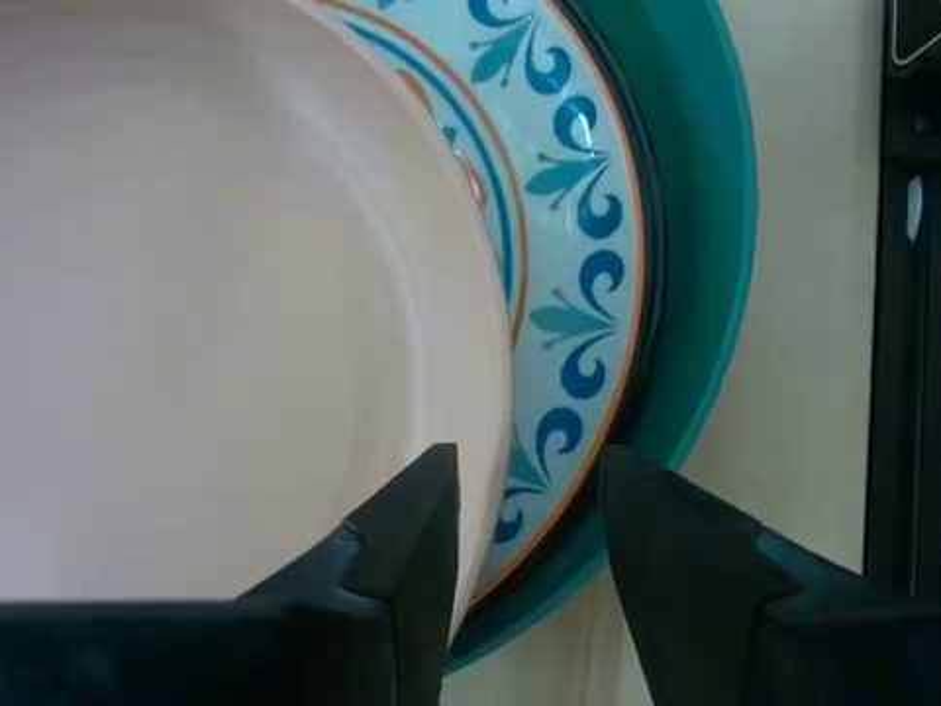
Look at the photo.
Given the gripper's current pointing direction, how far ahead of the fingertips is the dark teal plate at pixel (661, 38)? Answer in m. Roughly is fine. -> 0.08
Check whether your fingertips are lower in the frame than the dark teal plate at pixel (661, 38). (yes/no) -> Yes.
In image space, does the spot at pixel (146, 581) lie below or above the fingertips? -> Below.
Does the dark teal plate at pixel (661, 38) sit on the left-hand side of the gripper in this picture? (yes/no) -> No.
